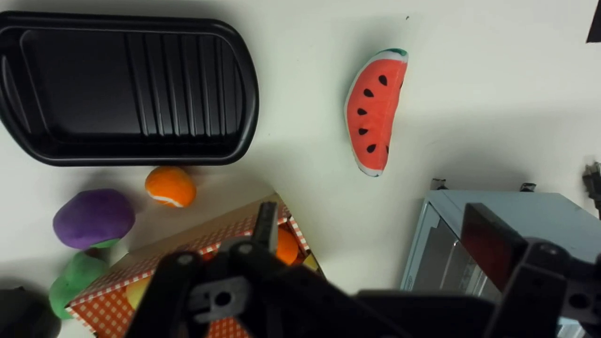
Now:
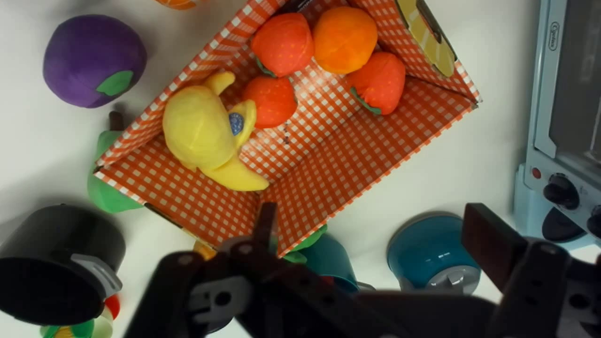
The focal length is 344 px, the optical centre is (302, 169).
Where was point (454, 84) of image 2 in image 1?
hidden
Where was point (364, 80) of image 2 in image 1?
hidden
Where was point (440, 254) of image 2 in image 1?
out of view
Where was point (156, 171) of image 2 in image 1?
[110, 302]
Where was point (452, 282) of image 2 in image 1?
out of view
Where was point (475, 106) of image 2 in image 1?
hidden
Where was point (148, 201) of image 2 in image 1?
[96, 330]
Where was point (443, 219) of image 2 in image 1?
out of view
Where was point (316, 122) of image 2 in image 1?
hidden
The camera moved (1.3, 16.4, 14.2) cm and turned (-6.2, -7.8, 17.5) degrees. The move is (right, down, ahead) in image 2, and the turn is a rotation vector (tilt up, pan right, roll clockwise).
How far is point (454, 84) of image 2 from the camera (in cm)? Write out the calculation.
Same point in image 1: hidden, so can't triangulate
Estimated depth ~ 28.6 cm
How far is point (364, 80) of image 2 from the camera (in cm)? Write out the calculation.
Same point in image 1: hidden, so can't triangulate
Estimated depth ~ 31.3 cm
